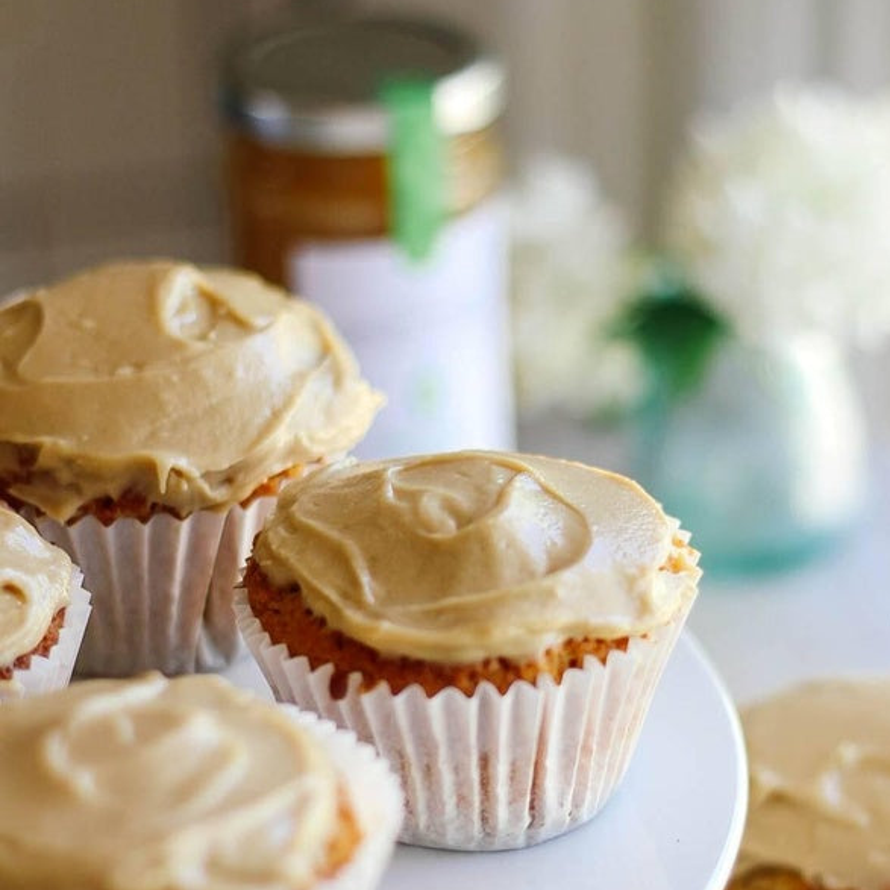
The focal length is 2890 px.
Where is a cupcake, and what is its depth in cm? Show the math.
Pixel: (473, 629)
Edges: (255, 548), (648, 695)
Size in pixels = sqrt((648 - 255)**2 + (695 - 548)**2) = 420 px
Actual size ~ 7.0 cm
Depth = focal length * actual size / size in pixels = 2890 * 7.0 / 420 = 48.2 cm
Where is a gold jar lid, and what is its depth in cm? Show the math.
Pixel: (352, 79)
Edges: (220, 85), (505, 76)
Size in pixels = sqrt((505 - 220)**2 + (85 - 76)**2) = 285 px
Actual size ~ 6.8 cm
Depth = focal length * actual size / size in pixels = 2890 * 6.8 / 285 = 69.0 cm
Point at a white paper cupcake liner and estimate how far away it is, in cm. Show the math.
Pixel: (487, 739)
Edges: (275, 695), (631, 751)
Size in pixels = sqrt((631 - 275)**2 + (751 - 695)**2) = 360 px
Actual size ~ 6.0 cm
Depth = focal length * actual size / size in pixels = 2890 * 6.0 / 360 = 48.2 cm
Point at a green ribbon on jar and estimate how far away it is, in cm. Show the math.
Pixel: (414, 164)
Edges: (408, 75), (420, 261)
Size in pixels = sqrt((420 - 408)**2 + (261 - 75)**2) = 186 px
Actual size ~ 4.3 cm
Depth = focal length * actual size / size in pixels = 2890 * 4.3 / 186 = 66.8 cm
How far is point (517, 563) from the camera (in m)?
0.474
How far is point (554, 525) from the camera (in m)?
0.483
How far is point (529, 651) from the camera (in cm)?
47.0
